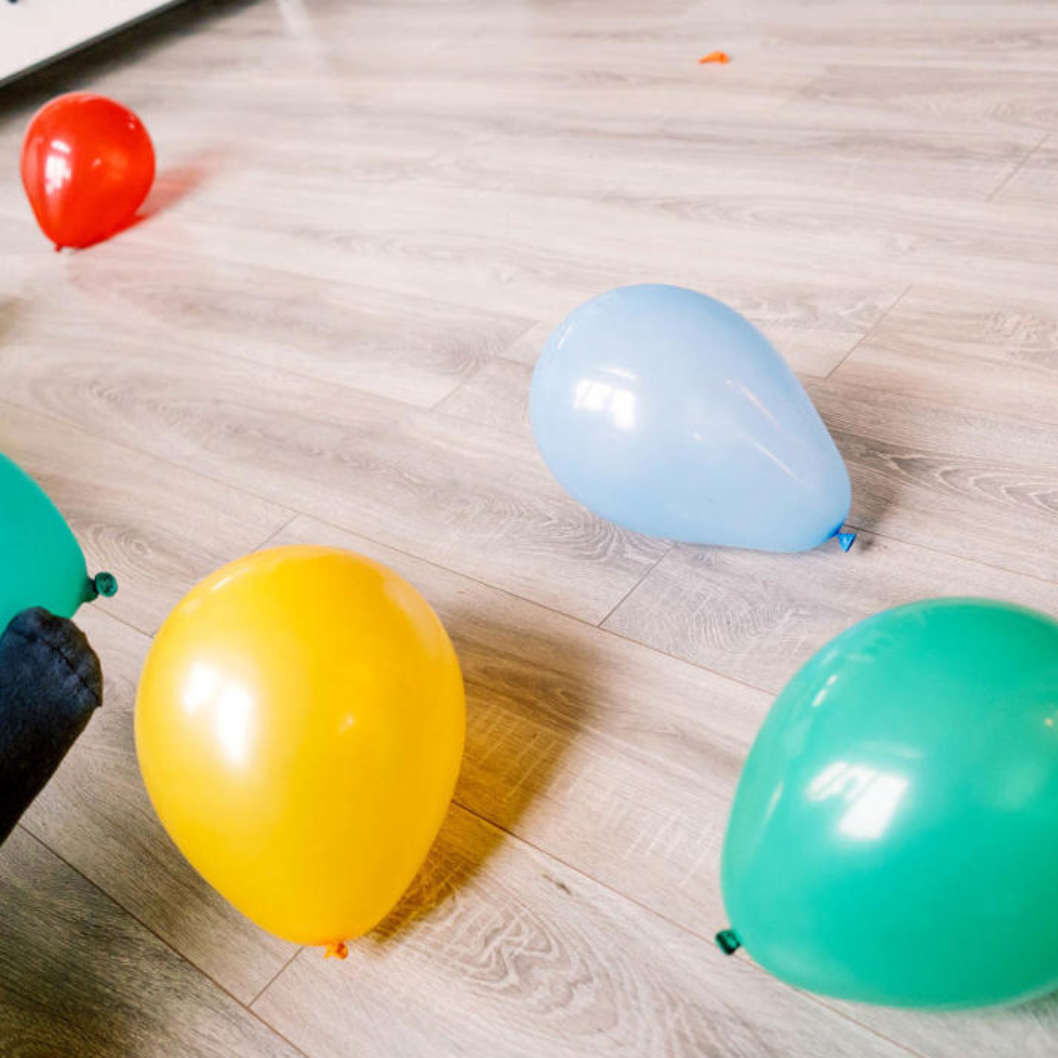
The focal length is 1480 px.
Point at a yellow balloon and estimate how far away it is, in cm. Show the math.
Location: (303, 737)
Endpoints: (292, 546), (314, 943)
Size in the image = √((314 - 292)² + (943 - 546)²) = 398 px
Actual size ≈ 27.0 cm
Distance from the camera = focal length · actual size / size in the image = 1480 · 27.0 / 398 = 100.4 cm
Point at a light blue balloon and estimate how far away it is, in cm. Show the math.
Location: (683, 423)
Endpoints: (549, 343), (849, 537)
Size in the image = √((849 - 549)² + (537 - 343)²) = 357 px
Actual size ≈ 28.5 cm
Distance from the camera = focal length · actual size / size in the image = 1480 · 28.5 / 357 = 118.2 cm
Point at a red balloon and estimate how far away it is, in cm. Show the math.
Location: (86, 169)
Endpoints: (77, 246), (95, 95)
Size in the image = √((95 - 77)² + (246 - 95)²) = 152 px
Actual size ≈ 20.6 cm
Distance from the camera = focal length · actual size / size in the image = 1480 · 20.6 / 152 = 200.6 cm
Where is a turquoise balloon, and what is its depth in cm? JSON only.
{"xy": [949, 811], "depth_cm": 84.6}
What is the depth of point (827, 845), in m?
0.877
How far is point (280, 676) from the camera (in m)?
0.984
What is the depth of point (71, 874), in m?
1.136
